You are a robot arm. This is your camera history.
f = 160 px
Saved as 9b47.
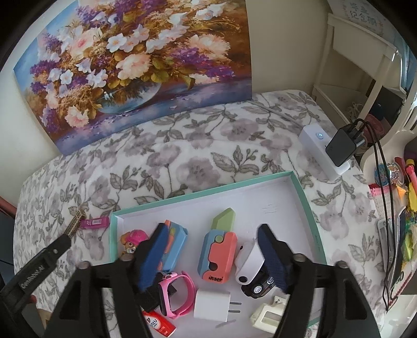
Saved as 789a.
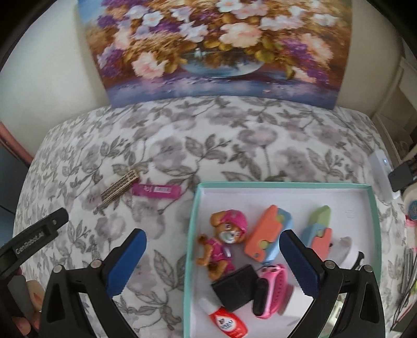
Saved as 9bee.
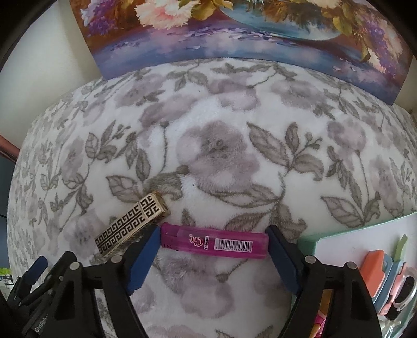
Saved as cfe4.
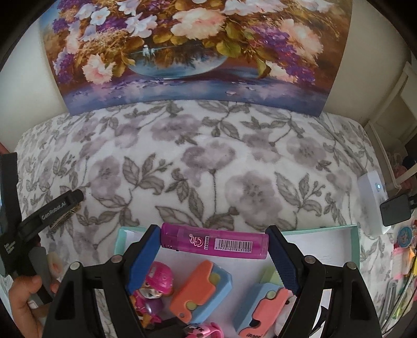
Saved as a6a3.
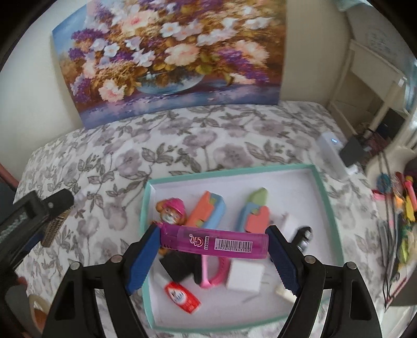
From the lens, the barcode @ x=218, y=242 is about 0.105 m away.
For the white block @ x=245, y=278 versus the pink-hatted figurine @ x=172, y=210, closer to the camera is the white block.
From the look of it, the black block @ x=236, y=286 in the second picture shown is 0.146 m from the camera.
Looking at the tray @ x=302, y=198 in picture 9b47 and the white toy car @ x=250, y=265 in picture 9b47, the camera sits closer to the white toy car.
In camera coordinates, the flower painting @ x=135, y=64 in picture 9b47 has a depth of 0.234 m.
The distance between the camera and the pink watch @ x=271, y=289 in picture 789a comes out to 0.128 m.
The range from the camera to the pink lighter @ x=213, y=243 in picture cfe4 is 0.105 m.
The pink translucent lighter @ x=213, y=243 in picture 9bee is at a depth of 0.108 m.
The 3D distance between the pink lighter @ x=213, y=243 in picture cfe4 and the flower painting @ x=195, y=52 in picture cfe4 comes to 0.261 m.
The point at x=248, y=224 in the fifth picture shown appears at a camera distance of 0.215 m.
